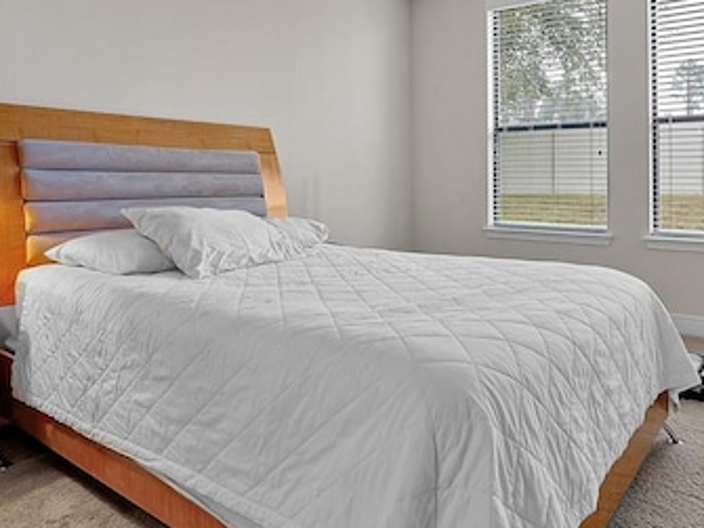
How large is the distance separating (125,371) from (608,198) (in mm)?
3506

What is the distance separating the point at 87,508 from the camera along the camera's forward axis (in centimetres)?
204

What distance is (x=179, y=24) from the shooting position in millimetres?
3268

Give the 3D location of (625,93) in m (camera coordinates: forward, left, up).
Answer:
(3.99, -1.88, 1.18)

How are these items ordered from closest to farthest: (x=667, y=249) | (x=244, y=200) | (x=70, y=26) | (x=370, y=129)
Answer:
(x=70, y=26) < (x=244, y=200) < (x=667, y=249) < (x=370, y=129)

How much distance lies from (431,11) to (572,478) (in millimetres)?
4345

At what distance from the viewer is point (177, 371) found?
1705 millimetres

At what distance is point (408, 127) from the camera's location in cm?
511

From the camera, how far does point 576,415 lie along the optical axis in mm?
1482

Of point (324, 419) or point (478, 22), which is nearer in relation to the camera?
point (324, 419)

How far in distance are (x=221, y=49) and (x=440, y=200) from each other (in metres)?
2.31

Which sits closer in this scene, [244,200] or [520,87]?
[244,200]

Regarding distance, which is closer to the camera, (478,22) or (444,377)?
(444,377)

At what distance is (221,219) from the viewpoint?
103 inches

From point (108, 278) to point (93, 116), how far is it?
110cm

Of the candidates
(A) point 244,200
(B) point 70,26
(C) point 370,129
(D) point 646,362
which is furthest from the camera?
(C) point 370,129

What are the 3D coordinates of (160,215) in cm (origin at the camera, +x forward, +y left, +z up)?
(250, 79, 21)

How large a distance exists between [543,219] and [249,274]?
292cm

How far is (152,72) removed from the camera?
317cm

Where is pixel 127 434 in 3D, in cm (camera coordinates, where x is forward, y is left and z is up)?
(186, 67, -50)

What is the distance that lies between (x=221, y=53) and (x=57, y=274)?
1.80m

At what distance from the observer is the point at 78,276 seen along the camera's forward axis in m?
2.25

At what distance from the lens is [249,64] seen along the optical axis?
3.67 meters
